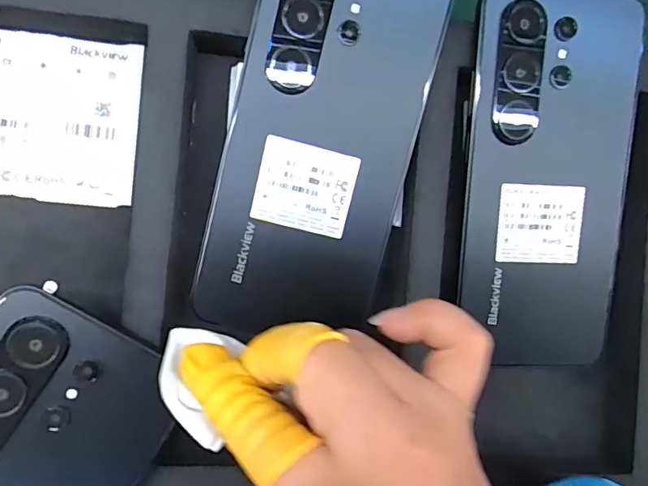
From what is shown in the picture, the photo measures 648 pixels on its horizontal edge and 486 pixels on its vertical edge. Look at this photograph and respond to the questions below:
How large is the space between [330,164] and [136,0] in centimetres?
10.5

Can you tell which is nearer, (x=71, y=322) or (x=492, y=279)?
(x=71, y=322)

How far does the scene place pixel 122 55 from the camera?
22.7 cm

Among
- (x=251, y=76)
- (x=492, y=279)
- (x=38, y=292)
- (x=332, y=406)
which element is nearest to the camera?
(x=332, y=406)

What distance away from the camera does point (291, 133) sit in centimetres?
21.0

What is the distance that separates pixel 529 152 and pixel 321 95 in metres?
0.096

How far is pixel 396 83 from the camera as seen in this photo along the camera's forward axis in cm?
21.1

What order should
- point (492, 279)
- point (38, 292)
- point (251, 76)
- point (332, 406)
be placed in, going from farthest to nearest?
point (492, 279)
point (251, 76)
point (38, 292)
point (332, 406)

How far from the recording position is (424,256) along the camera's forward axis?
8.49 inches

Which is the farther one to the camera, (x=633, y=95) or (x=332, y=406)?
(x=633, y=95)

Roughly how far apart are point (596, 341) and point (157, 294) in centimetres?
20.6

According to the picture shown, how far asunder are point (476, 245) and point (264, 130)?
10.7 centimetres

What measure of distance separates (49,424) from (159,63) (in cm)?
14.6

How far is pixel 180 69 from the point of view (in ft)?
0.688

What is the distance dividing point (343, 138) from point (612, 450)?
0.655 feet

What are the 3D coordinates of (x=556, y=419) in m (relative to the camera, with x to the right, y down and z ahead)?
(0.119, 0.090, 0.244)

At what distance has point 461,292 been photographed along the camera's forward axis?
225 mm

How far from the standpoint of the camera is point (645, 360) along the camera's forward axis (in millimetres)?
226

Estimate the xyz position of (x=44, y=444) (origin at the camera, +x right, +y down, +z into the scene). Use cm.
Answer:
(-10.1, 7.3, 18.1)

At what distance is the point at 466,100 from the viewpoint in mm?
221

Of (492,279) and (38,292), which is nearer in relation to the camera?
(38,292)

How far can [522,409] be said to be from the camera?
0.243 metres

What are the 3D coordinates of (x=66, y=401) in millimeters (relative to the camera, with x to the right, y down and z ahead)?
(-94, 58, 183)
